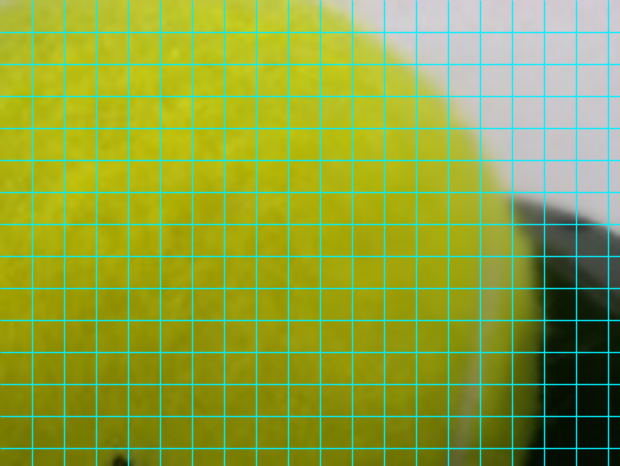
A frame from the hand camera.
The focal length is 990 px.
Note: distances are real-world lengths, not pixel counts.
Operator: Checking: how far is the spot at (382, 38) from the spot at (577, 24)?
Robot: approximately 0.044 m
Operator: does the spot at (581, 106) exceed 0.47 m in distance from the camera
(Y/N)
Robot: N
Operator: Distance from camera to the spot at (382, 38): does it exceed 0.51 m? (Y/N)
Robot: N
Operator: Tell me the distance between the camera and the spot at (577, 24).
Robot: approximately 0.234 m
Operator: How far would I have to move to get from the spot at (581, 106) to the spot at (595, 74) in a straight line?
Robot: approximately 0.007 m
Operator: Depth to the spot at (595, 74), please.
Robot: approximately 0.237 m
